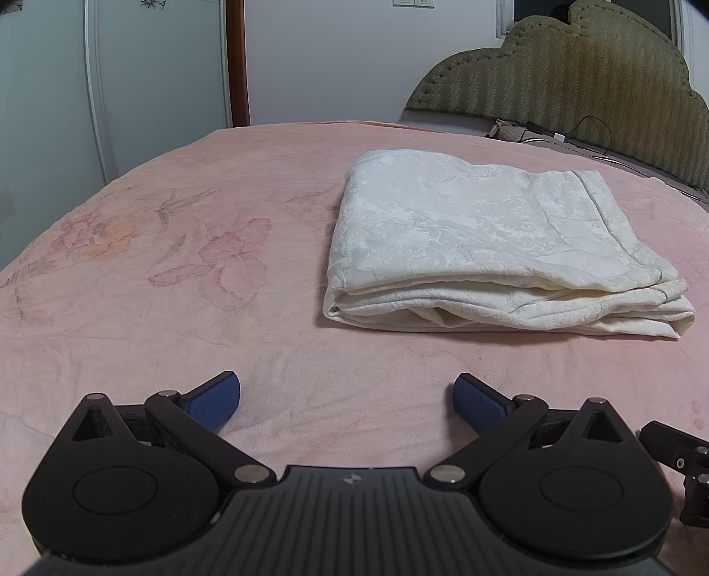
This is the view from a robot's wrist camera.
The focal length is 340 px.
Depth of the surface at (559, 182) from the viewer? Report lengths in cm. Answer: 28.3 cm.
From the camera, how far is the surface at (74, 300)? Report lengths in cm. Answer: 18.3 cm.
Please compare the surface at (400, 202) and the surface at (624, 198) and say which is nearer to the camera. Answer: The surface at (400, 202).
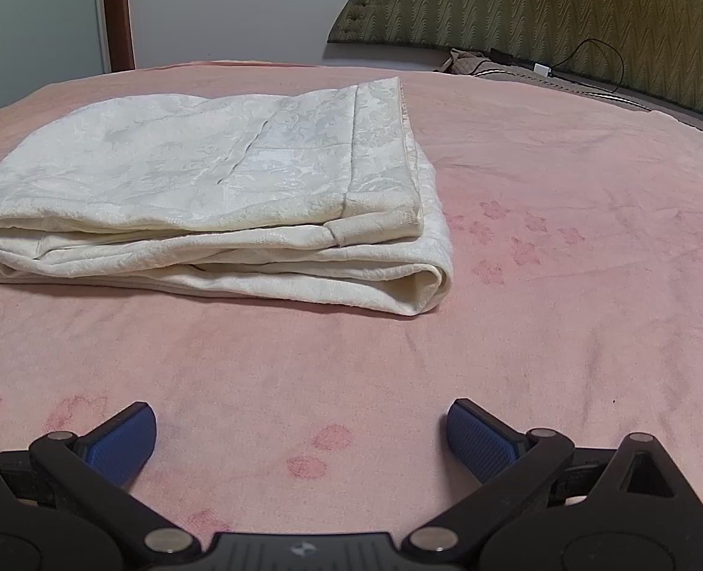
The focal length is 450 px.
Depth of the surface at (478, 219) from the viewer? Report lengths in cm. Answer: 27.0 cm.
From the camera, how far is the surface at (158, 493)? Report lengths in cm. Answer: 11.8 cm.
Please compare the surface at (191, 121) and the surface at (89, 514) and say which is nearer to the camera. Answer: The surface at (89, 514).
